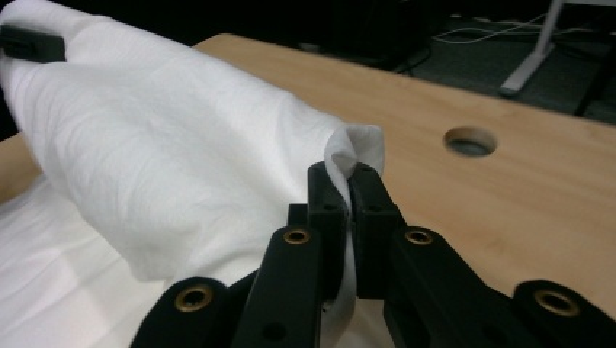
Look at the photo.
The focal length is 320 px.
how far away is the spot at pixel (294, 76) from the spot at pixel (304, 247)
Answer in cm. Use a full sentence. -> The distance from the spot at pixel (304, 247) to the spot at pixel (294, 76) is 44.8 centimetres.
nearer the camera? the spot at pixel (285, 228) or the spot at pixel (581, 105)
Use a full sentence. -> From the camera's viewpoint, the closer of the spot at pixel (285, 228) and the spot at pixel (581, 105) is the spot at pixel (285, 228).
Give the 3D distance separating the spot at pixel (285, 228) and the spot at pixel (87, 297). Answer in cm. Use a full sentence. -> The distance of the spot at pixel (285, 228) from the spot at pixel (87, 297) is about 24.6 centimetres.
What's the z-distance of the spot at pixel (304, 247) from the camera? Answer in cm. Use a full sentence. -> Measured from the camera, the spot at pixel (304, 247) is 6.8 centimetres away.
